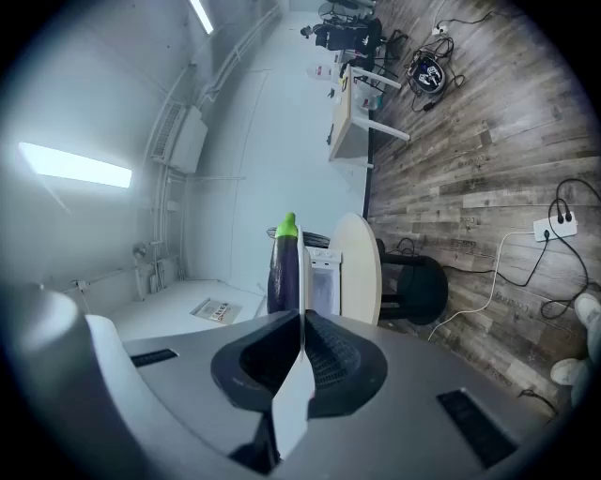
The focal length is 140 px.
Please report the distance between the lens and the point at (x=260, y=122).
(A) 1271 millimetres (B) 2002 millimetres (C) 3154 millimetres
B
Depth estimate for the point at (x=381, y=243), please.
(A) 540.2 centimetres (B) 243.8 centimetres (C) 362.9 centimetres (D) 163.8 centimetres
D
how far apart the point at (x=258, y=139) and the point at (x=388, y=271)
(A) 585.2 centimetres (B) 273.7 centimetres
B
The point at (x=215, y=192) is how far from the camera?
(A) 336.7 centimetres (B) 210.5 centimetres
B
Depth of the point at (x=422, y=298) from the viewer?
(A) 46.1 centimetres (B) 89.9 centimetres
B
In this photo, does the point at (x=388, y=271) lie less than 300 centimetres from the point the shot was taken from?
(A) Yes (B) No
A
